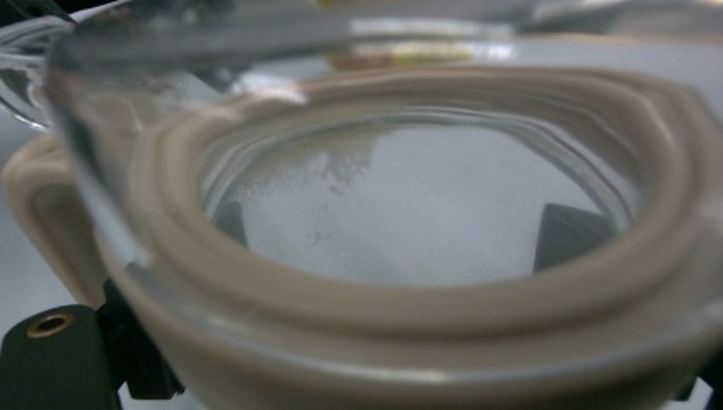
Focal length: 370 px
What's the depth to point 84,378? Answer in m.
0.051 meters
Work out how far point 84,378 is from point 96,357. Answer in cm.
0.3 centimeters
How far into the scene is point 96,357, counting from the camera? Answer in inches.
2.1 inches
